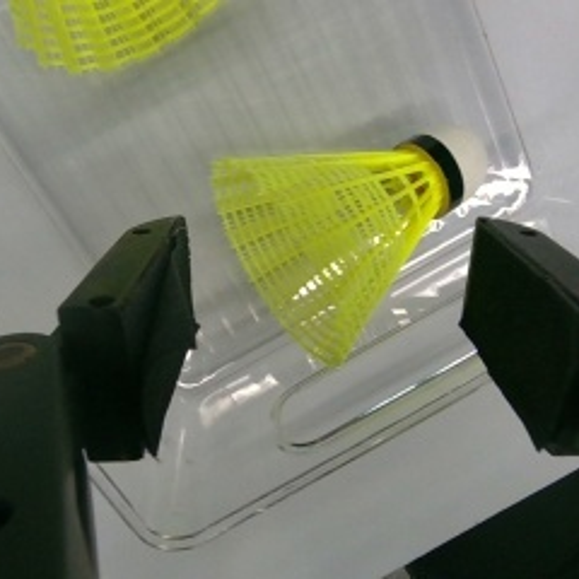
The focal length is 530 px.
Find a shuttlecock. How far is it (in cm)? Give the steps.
Pixel: (336, 242)
Edges: (334, 153), (355, 340)
Span in pixels = sqrt((355 - 334)^2 + (340 - 153)^2) = 188 px
Physical span ≈ 5.2 cm
Depth = focal length * physical span / span in pixels = 530 * 5.2 / 188 = 14.7 cm
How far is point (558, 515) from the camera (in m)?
0.245
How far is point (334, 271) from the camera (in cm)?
14.6
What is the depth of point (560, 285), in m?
0.084
